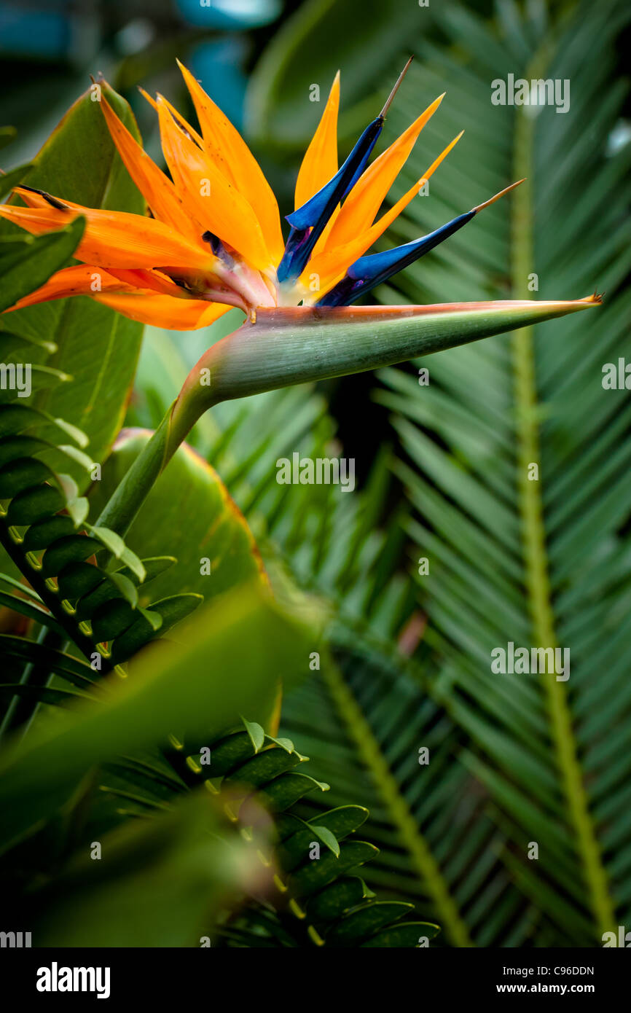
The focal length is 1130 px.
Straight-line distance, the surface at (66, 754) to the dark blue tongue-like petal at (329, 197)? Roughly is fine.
approximately 0.26 m

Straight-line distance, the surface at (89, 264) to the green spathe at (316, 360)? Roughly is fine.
approximately 0.11 m

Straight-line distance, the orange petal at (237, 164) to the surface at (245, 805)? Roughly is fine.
approximately 0.28 m

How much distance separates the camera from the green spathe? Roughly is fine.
approximately 0.42 m

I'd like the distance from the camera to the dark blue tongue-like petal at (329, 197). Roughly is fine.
approximately 0.47 m

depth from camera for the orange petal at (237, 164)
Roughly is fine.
approximately 0.50 m

